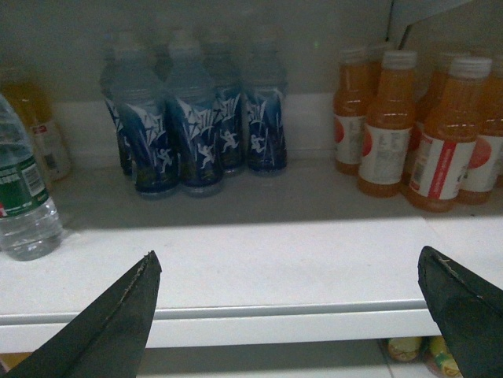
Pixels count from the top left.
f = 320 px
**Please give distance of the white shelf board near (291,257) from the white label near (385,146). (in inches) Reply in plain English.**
The distance is about 8.1 inches.

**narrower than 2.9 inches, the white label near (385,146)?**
Yes.

